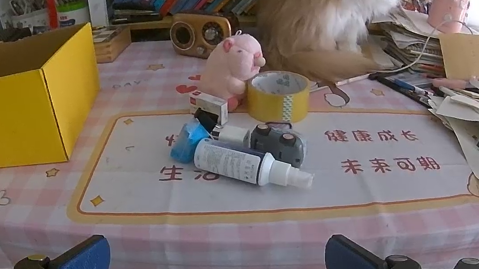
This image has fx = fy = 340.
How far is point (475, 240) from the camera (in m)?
0.267
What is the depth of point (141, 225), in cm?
28.7
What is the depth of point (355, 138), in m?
0.392
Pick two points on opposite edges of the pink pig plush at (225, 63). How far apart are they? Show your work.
Real span ≈ 6.3 cm
Edge pixels: (210, 53), (249, 79)
Span in pixels = √((249 − 210)² + (79 − 53)²) = 47 px
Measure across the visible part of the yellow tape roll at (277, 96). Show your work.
Real span ≈ 8.0 cm
Edge pixels: (247, 95), (308, 98)
Span in pixels = √((308 − 247)² + (98 − 95)²) = 61 px
